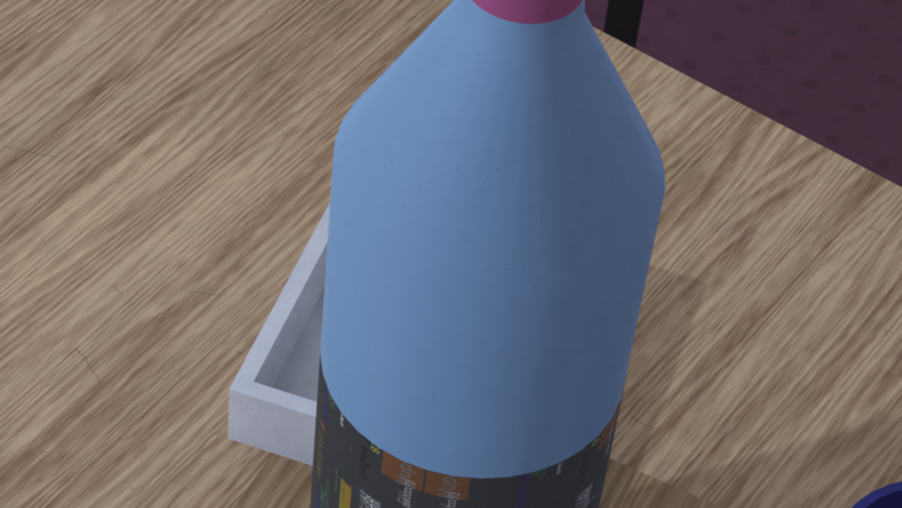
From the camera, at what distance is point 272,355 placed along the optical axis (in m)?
0.857

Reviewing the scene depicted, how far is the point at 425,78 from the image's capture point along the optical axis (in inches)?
23.50

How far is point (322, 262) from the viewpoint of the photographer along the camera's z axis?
89.1 centimetres

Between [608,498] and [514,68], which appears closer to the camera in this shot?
[514,68]

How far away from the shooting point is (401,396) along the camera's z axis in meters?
0.642

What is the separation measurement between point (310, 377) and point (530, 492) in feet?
0.728

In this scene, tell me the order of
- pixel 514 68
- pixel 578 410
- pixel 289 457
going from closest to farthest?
pixel 514 68, pixel 578 410, pixel 289 457

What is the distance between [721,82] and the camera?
6.946 ft

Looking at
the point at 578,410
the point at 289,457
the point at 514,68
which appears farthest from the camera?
the point at 289,457

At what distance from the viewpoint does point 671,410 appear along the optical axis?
34.80 inches

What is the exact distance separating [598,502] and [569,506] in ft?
0.096

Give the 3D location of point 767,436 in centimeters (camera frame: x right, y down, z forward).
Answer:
(11.6, 6.7, 87.9)

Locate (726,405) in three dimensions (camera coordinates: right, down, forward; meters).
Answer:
(0.102, 0.056, 0.888)

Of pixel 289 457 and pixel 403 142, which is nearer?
pixel 403 142

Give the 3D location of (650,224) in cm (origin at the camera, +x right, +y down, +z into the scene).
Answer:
(5.1, -0.8, 62.0)

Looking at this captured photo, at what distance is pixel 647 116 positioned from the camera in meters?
0.991

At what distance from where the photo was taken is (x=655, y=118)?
39.00 inches

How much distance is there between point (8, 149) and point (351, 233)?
0.363m

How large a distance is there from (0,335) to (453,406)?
296 mm

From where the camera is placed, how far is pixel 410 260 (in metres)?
0.605

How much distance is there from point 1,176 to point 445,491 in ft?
1.110

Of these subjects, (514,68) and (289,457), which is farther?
(289,457)

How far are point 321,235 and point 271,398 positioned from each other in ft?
0.267
